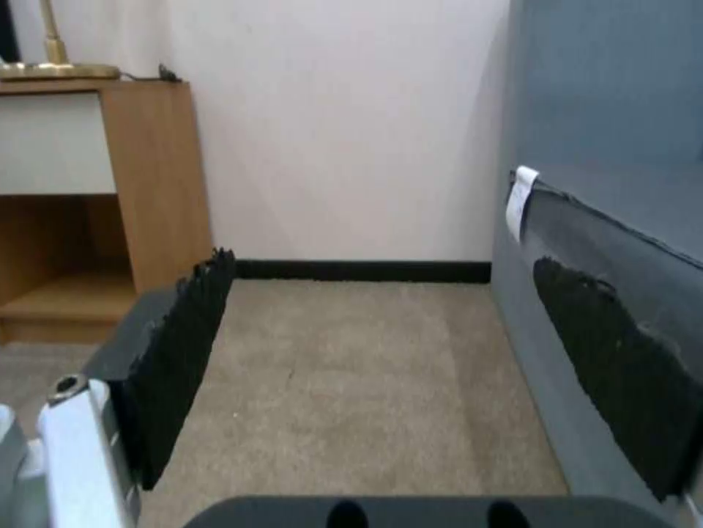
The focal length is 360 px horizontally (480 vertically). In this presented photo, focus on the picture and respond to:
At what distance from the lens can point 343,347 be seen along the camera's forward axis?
0.804 metres

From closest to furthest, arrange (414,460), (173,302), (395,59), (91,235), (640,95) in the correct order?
(173,302) < (414,460) < (640,95) < (395,59) < (91,235)

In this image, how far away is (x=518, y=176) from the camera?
638 millimetres

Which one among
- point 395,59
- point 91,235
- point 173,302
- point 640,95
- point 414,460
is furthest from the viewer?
point 91,235

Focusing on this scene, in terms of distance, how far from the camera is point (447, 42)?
883 millimetres

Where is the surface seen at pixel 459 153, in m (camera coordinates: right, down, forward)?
(0.288, -0.223, 0.947)

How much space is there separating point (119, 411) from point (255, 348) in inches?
30.59

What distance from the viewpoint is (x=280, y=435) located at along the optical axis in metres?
0.607

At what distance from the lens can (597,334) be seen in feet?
0.308

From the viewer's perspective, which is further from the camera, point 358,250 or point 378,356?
point 358,250

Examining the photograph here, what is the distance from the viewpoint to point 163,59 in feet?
3.238

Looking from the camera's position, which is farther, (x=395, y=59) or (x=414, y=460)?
(x=395, y=59)

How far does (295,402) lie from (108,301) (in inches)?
21.10

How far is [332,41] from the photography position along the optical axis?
3.009ft

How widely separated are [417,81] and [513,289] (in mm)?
463

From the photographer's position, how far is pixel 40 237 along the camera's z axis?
93.8 centimetres

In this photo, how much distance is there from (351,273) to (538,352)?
58.3 cm

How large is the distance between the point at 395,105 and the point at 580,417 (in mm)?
700

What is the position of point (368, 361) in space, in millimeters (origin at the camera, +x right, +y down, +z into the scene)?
(37, 155, 762)

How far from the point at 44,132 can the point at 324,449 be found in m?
0.722

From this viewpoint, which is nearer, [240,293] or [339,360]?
[339,360]

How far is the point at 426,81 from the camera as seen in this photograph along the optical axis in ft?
2.991

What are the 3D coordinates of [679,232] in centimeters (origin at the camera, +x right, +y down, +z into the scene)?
(27.7, -2.1, 29.9)
